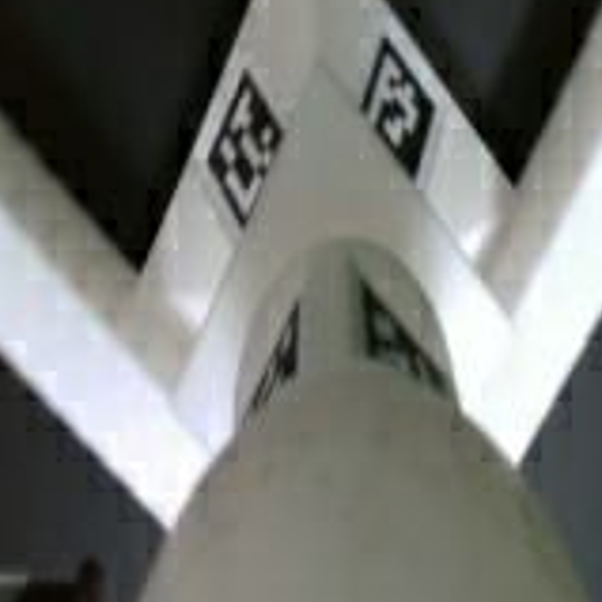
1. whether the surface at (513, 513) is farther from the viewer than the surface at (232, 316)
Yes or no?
No.
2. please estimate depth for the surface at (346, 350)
I'd estimate 3.5 inches.
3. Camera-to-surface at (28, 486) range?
8.2 inches, roughly.
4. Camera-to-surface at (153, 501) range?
The surface at (153, 501) sits about 6.9 inches away.
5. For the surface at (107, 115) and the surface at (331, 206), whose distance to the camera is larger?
Looks like the surface at (107, 115).
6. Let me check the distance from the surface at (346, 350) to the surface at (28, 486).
Straight line: 6.2 inches.
